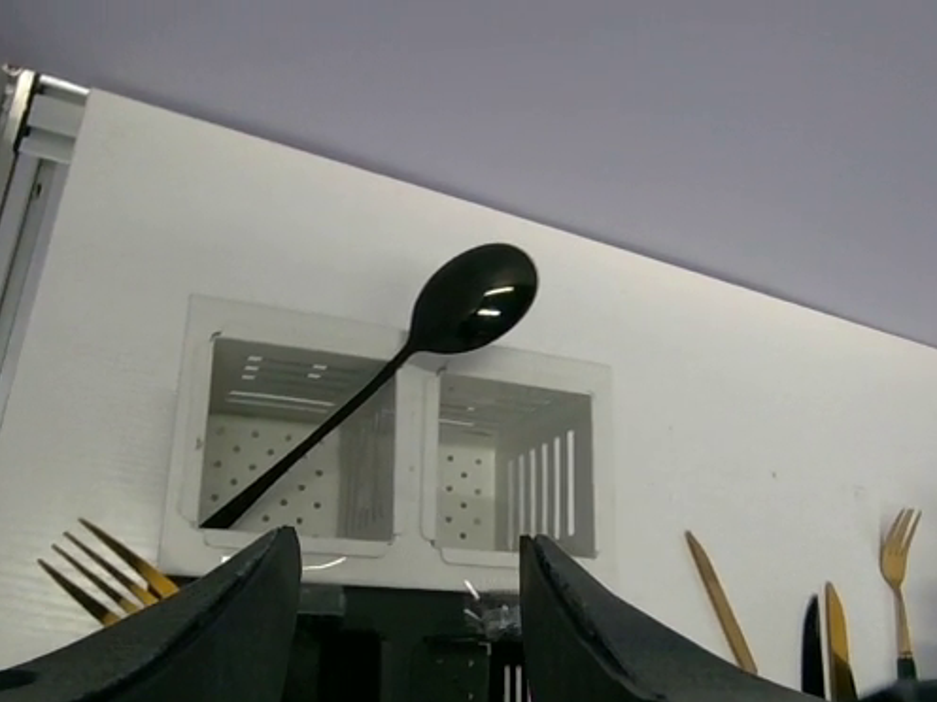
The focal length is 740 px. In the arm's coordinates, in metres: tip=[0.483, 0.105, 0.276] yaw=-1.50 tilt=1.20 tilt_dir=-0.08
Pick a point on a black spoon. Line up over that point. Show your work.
Black spoon: at (482, 291)
Where the gripper would land: (255, 624)
Gap right in the picture ≈ 0.059 m
Gap up in the picture ≈ 0.118 m
Picture right, in the arm's axes = (cos(yaw), sin(yaw)) = (cos(-1.50), sin(-1.50)) = (0.071, -0.997)
Picture up, in the arm's axes = (-sin(yaw), cos(yaw)) = (0.997, 0.071)
Move = gap right * picture right + gap up * picture up = 0.059 * (0.071, -0.997) + 0.118 * (0.997, 0.071) = (0.122, -0.050) m
Target = tip + move = (0.483, 0.105) + (0.122, -0.050) = (0.605, 0.055) m
Distance to move = sqrt(0.122^2 + (-0.050)^2) = 0.132 m
Lined up before the move (within 0.02 m)? 0.132 >= 0.02, so no
